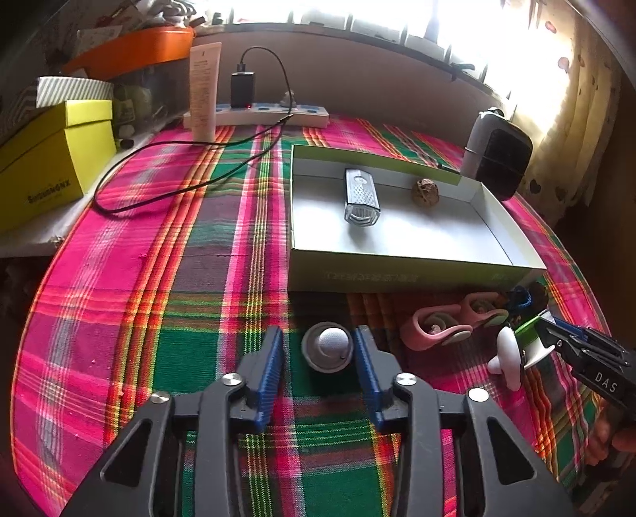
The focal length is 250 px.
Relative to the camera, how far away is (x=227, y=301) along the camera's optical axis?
13.8 centimetres

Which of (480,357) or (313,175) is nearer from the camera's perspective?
(480,357)

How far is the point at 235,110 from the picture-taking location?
0.332 metres

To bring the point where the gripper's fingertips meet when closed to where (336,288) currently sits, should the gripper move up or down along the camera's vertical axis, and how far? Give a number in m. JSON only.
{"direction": "up", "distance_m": 0.024}

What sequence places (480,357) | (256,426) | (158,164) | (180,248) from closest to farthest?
(256,426) → (480,357) → (180,248) → (158,164)

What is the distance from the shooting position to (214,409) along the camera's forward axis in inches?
2.36

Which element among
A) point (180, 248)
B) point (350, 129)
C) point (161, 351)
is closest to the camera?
point (161, 351)

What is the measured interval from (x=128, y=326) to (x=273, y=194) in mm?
161

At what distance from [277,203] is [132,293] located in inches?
5.43

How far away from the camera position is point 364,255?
12.7 centimetres

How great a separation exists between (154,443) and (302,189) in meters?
0.216

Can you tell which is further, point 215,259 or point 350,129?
point 350,129

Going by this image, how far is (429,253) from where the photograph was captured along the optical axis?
0.192m

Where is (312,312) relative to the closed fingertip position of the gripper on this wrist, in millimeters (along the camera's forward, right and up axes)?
(11, -3, 10)

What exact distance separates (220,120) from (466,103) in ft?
2.112

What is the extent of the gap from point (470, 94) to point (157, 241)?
793mm

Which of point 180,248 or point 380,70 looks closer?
point 180,248

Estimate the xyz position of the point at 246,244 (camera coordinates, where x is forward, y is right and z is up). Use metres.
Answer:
(0.169, -0.051, 0.018)

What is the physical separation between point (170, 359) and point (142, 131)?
45.9cm

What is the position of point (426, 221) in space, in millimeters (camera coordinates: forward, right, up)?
(221, 107, 48)

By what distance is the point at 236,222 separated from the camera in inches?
7.24

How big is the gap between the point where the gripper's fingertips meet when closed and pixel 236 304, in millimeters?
50

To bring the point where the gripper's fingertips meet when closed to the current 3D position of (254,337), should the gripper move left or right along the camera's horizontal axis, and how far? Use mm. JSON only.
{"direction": "left", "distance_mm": 34}

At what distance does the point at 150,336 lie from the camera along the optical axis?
0.371 ft

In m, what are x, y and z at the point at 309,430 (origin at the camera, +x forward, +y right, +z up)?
(0.099, -0.004, -0.076)

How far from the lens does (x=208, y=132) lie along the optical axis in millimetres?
267

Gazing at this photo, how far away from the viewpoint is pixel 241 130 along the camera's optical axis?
12.93 inches
